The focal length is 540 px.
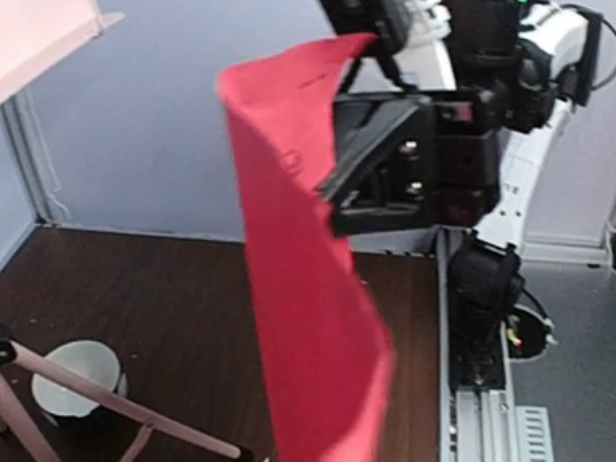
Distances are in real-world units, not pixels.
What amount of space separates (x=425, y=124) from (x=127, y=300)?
610 mm

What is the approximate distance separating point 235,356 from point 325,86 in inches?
20.11

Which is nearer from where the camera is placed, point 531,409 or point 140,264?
point 531,409

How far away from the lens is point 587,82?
53.9 cm

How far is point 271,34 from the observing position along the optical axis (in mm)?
713

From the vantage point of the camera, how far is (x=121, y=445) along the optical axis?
22.16 inches

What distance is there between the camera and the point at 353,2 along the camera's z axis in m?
0.237

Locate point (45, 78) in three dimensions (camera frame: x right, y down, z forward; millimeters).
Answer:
(-438, -256, 812)

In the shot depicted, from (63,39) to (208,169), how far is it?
54.4 centimetres

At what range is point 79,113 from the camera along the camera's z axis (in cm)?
84.3

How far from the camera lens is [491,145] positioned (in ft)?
0.851

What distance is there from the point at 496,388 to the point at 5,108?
87.6 centimetres

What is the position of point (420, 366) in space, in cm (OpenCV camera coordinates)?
(13.8, 16.6, 64.5)

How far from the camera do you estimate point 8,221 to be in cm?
87.2

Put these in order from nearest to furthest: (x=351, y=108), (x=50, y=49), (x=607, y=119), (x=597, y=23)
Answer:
(x=351, y=108)
(x=50, y=49)
(x=597, y=23)
(x=607, y=119)

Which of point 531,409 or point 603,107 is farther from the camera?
point 603,107

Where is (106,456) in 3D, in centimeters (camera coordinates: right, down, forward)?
(-22.9, 25.3, 55.0)

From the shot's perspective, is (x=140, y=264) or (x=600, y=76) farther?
(x=140, y=264)

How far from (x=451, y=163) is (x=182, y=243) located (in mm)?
648

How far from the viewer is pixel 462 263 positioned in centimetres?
58.7

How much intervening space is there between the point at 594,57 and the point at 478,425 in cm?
43.4

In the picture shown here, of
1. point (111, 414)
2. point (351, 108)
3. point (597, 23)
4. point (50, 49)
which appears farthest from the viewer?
point (111, 414)

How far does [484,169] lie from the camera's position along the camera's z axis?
0.857 ft
